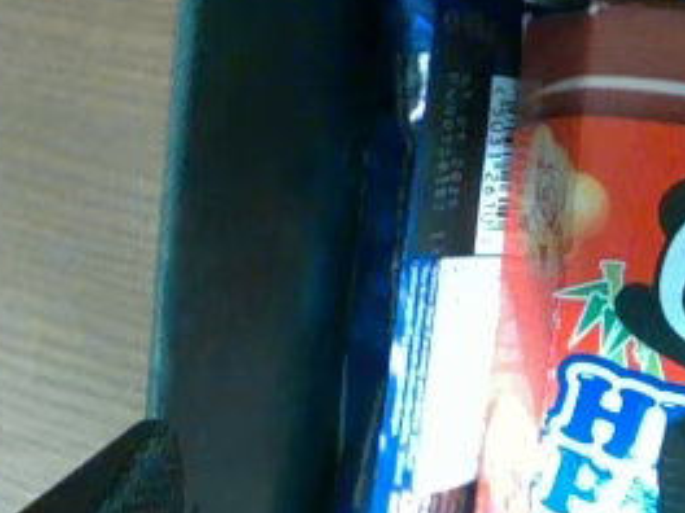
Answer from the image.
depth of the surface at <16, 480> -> 21.2 cm
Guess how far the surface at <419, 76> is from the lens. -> 13.2 cm
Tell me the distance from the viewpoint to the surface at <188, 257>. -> 10.2 cm
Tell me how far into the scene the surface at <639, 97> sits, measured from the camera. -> 11.1 cm
